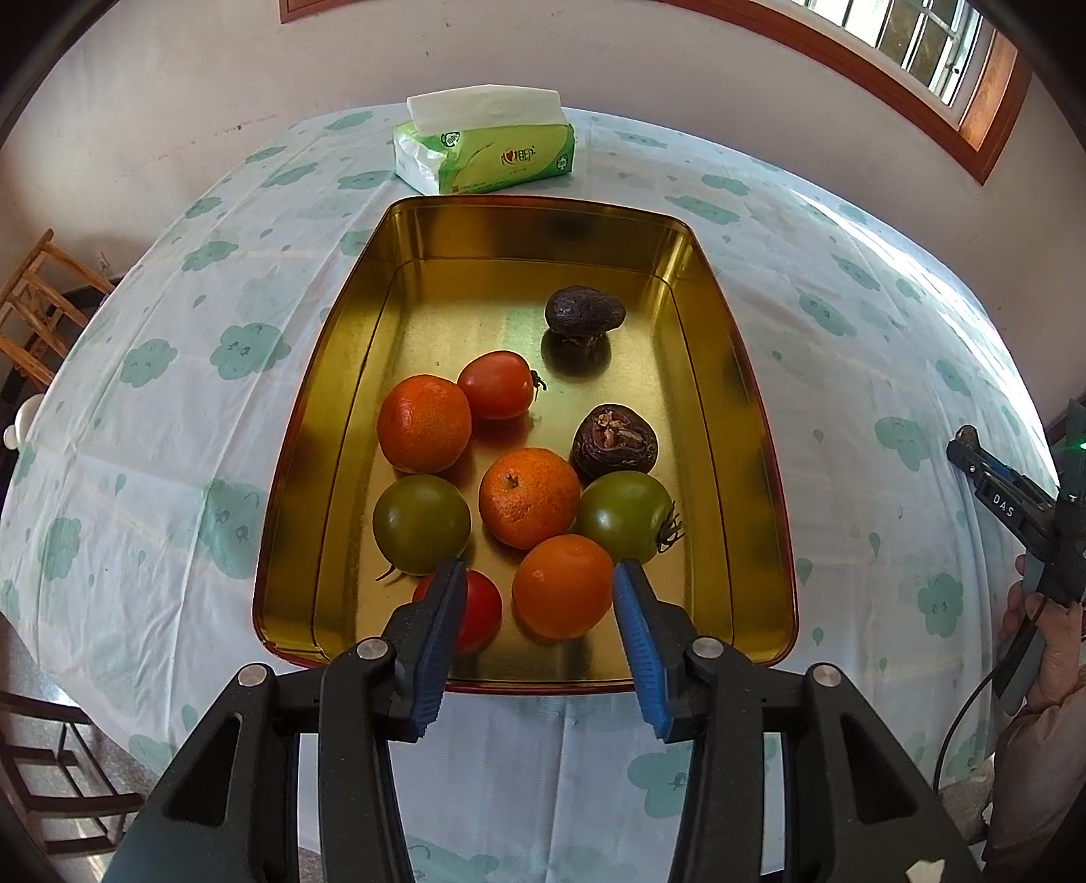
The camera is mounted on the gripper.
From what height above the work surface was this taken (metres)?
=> 0.16
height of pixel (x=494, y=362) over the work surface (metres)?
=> 0.03
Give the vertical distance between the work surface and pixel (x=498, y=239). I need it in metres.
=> 0.02
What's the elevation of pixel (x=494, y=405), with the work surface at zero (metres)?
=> 0.02
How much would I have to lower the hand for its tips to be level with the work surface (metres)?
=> 0.03
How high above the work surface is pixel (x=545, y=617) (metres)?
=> 0.03
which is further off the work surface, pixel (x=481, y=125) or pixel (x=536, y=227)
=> pixel (x=481, y=125)
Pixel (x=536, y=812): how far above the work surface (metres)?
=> 0.00
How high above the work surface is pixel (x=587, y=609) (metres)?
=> 0.03
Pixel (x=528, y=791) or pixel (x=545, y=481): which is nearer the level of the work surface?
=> pixel (x=528, y=791)
